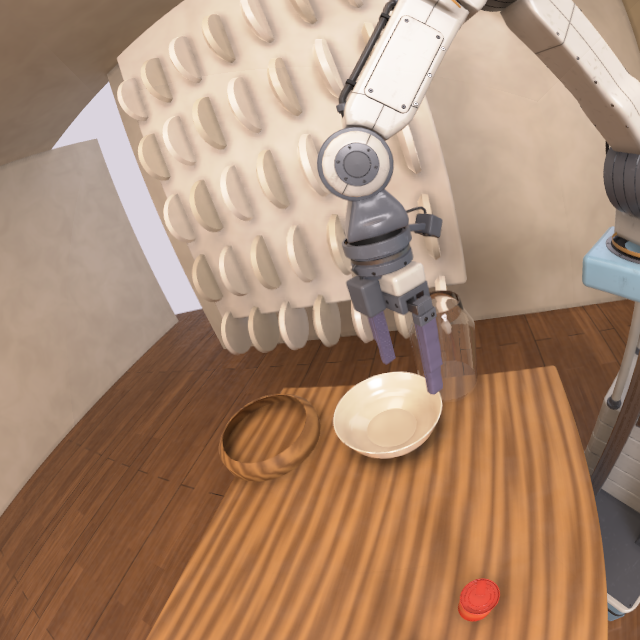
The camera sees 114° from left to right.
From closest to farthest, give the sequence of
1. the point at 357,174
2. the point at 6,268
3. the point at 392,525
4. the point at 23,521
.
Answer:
the point at 357,174
the point at 392,525
the point at 23,521
the point at 6,268

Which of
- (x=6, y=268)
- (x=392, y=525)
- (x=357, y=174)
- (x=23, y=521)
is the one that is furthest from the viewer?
(x=6, y=268)

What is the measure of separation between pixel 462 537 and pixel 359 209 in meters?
0.573

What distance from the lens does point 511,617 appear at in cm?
28.7

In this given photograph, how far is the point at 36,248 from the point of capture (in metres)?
2.621

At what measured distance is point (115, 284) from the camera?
3.677 m

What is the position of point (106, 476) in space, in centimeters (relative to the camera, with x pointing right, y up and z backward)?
(-172.0, -126.1, -199.0)

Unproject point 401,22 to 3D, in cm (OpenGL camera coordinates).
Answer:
(7.0, 25.6, -18.7)

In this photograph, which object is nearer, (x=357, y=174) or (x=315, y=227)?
(x=357, y=174)

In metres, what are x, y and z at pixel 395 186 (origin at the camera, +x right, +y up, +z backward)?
(0.320, 0.566, -1.265)

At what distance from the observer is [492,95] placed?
1.434 m

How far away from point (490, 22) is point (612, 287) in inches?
80.57

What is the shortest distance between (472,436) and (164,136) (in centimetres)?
170.0

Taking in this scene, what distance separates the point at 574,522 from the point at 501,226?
194.7cm

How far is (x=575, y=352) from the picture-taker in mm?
1600

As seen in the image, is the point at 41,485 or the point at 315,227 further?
the point at 41,485

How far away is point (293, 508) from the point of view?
63.6 centimetres

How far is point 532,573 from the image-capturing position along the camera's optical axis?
13.22 inches

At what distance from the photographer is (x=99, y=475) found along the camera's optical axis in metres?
2.017

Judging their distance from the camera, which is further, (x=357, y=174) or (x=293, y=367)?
(x=293, y=367)

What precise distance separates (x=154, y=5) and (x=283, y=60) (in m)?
1.565

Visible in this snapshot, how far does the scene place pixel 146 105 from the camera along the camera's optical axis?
1319mm

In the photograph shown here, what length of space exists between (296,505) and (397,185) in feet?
4.016
